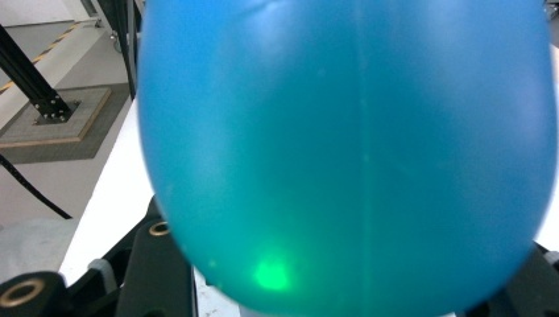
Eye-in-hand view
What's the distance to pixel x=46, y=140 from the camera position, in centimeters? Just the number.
141
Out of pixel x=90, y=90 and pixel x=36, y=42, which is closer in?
pixel x=90, y=90
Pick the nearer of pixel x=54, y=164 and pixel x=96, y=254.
pixel x=96, y=254
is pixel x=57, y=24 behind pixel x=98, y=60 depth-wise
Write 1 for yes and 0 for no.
1
